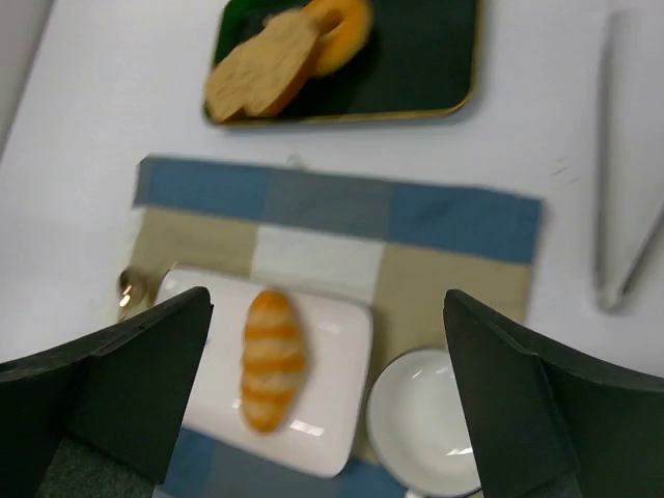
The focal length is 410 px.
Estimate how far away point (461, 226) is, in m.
0.37
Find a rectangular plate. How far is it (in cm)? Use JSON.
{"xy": [413, 72], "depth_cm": 42.2}
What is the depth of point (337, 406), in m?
0.36
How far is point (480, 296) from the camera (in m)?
0.35
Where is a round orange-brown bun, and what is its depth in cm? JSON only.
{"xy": [344, 21], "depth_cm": 42.4}
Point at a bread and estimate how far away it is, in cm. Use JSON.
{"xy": [275, 348], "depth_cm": 38.0}
